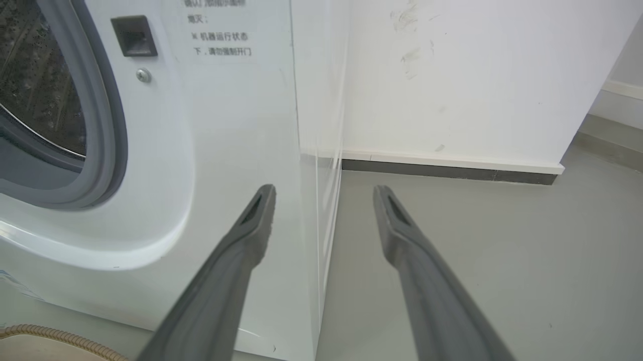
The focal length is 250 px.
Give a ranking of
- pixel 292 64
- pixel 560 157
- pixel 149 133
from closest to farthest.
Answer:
1. pixel 292 64
2. pixel 149 133
3. pixel 560 157

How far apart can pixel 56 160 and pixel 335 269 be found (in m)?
0.517

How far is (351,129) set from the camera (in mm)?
792

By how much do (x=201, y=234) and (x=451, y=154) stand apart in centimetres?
76.9

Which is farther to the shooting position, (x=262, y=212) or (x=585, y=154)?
(x=585, y=154)

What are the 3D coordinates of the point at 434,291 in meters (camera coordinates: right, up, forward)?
(0.031, -0.031, 0.066)

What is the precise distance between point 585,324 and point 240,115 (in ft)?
2.309

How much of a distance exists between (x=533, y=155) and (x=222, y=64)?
91.4cm

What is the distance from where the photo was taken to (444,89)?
0.670 meters

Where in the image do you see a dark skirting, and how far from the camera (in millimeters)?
[451,173], 805 millimeters

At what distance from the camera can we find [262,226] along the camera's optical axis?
8.8 cm

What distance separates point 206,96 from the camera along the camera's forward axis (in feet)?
0.450

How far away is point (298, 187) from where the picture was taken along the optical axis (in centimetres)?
16.9

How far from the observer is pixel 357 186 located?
806mm

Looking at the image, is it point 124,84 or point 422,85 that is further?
point 422,85

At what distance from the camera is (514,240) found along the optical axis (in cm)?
60.8

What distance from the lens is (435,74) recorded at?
655 mm

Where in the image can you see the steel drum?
(34,75)

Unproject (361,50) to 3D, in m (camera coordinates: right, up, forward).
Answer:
(0.110, 0.338, 0.658)
